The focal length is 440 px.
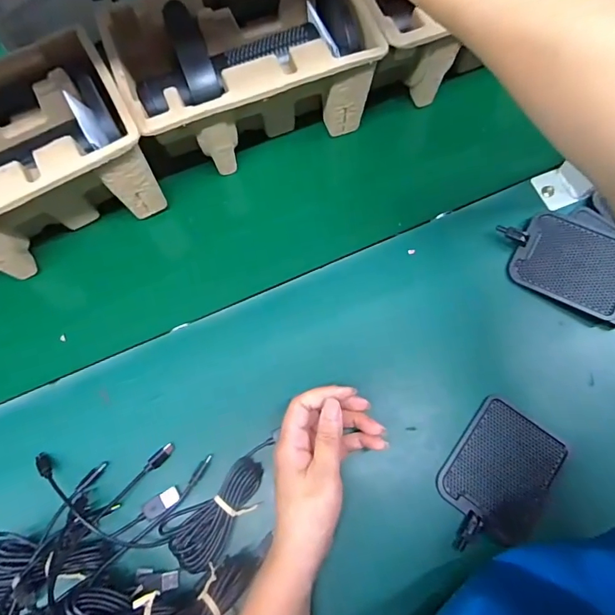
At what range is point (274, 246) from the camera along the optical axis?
1.662ft

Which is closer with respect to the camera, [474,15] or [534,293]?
[474,15]

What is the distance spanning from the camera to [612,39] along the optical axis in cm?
21.3

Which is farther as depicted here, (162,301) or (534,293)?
(162,301)

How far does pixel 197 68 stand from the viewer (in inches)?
14.63

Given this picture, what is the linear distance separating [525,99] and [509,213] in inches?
7.60

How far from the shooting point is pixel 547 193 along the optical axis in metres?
0.440

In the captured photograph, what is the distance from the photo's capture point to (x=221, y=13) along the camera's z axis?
0.388m

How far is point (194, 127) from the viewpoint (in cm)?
38.4

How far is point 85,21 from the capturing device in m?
0.378

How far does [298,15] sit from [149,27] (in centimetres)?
13.6

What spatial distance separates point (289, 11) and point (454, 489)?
1.473 ft

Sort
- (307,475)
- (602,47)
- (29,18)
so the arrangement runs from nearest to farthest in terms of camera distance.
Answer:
1. (602,47)
2. (307,475)
3. (29,18)

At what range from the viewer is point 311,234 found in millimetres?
510

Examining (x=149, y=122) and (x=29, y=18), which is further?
(x=29, y=18)

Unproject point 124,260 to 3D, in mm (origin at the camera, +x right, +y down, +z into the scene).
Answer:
(-205, -53, 492)

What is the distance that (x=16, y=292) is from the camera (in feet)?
1.531

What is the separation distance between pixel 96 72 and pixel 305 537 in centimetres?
39.3

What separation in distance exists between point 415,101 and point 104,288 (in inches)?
15.79

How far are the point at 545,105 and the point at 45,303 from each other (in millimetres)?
490

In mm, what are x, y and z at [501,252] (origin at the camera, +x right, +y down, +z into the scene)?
(187, -53, 424)

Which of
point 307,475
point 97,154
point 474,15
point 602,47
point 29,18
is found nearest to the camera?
point 602,47

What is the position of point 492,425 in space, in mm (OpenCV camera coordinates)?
(158, 101, 375)
